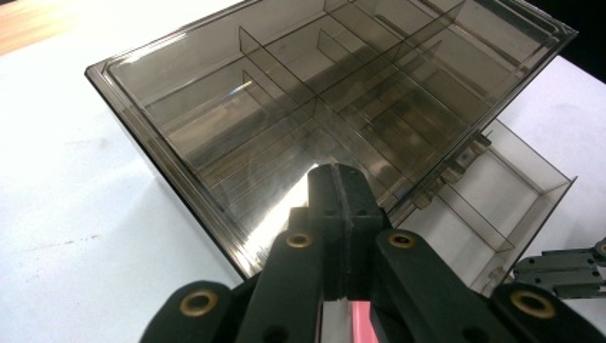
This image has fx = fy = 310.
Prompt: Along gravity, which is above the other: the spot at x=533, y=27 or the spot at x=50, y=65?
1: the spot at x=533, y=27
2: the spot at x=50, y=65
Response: 1: the spot at x=533, y=27

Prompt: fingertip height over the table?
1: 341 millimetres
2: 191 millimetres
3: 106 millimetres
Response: 3: 106 millimetres

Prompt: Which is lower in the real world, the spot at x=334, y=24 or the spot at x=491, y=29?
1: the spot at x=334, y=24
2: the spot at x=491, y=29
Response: 1: the spot at x=334, y=24

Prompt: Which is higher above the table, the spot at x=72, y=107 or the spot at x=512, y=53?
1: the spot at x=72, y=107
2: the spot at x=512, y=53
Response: 2: the spot at x=512, y=53

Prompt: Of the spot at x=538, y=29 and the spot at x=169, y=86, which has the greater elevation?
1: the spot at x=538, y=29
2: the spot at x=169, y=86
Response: 1: the spot at x=538, y=29

